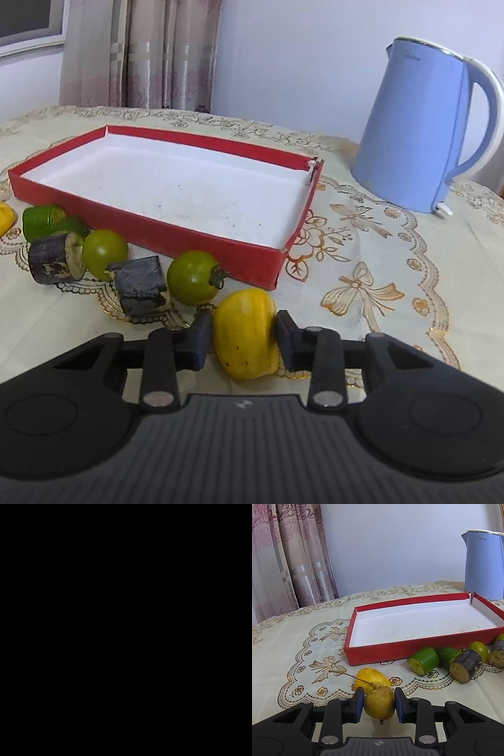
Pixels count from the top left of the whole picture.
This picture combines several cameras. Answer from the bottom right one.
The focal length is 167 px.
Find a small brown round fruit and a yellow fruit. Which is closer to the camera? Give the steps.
Small brown round fruit: pixel (379, 707), depth ≈ 13.1 cm
Yellow fruit: pixel (372, 678), depth ≈ 20.2 cm
Comparison: 13.1 < 20.2
Closer to the camera: small brown round fruit
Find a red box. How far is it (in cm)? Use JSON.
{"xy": [432, 644], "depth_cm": 23.8}
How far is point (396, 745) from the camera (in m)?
0.06
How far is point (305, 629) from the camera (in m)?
0.43
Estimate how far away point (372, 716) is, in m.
0.13
